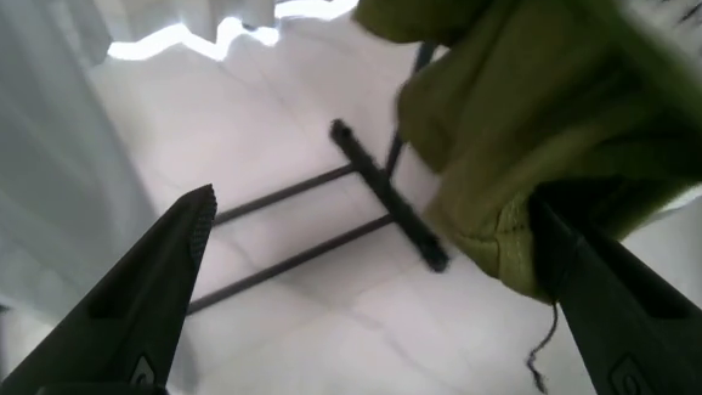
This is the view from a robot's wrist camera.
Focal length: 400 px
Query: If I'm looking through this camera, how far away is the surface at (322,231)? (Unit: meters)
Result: Somewhere near 0.738 meters.
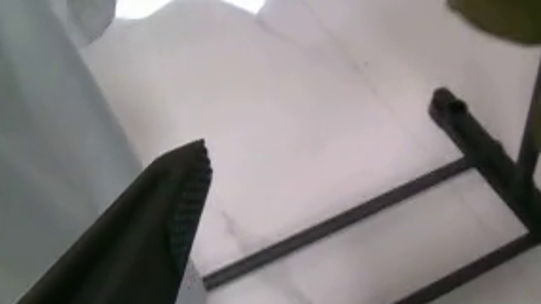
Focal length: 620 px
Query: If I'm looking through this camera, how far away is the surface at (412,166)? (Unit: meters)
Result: Somewhere near 0.817 meters.
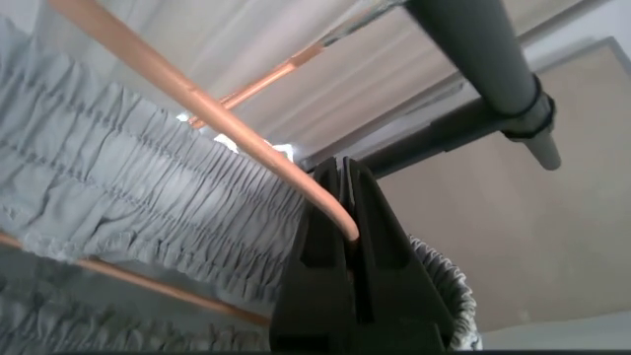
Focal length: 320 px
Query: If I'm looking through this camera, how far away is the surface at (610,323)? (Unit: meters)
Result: Somewhere near 0.904 meters.
